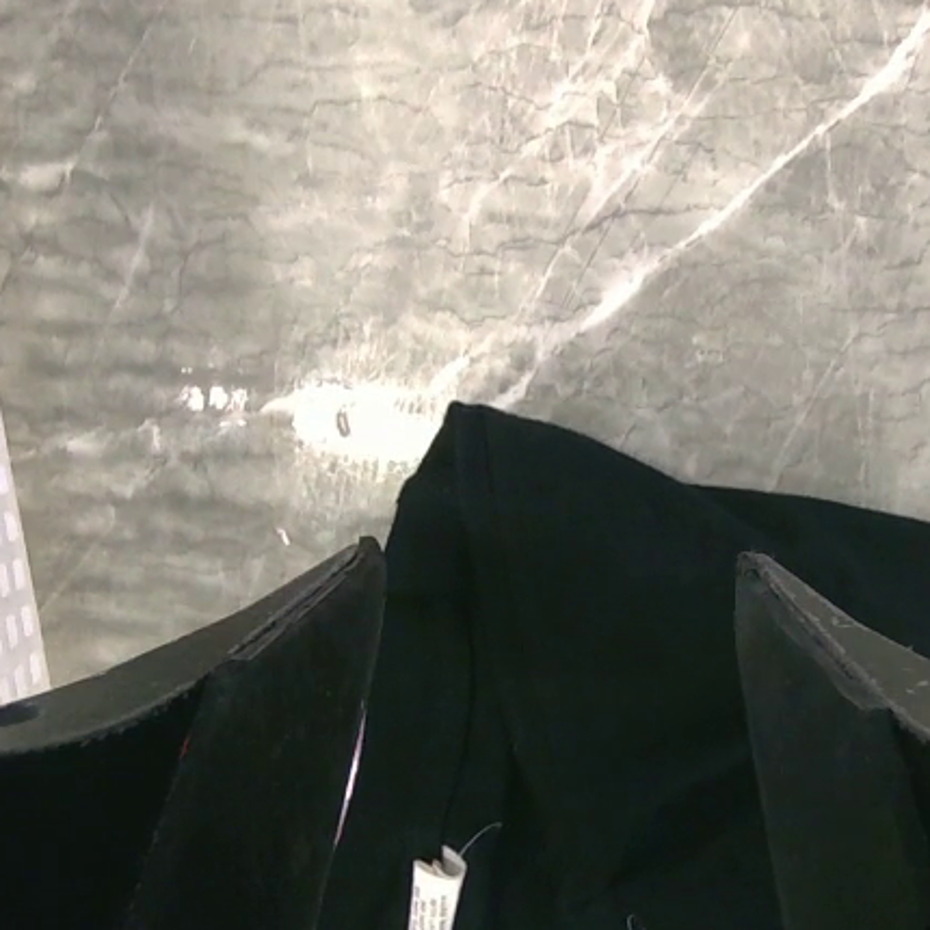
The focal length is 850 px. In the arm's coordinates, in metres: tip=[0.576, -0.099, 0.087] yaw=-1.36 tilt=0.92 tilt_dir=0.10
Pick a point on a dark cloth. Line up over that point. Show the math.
Dark cloth: at (559, 701)
Where the gripper would land: (538, 547)
Gap right in the image ≈ 0.005 m
Gap up in the image ≈ -0.038 m
Image right, in the arm's axes = (cos(yaw), sin(yaw)) = (cos(-1.36), sin(-1.36)) = (0.209, -0.978)
Image up, in the arm's axes = (-sin(yaw), cos(yaw)) = (0.978, 0.209)
Move = gap right × image right + gap up × image up = 0.005 × (0.209, -0.978) + (-0.038) × (0.978, 0.209) = (-0.036, -0.013) m
Goal = tip + move = (0.576, -0.099) + (-0.036, -0.013) = (0.540, -0.112) m
Length of the move = √((-0.036)² + (-0.013)²) = 0.038 m
Lined up to begin with (within 0.02 m)? 0.038 ≥ 0.02, so no
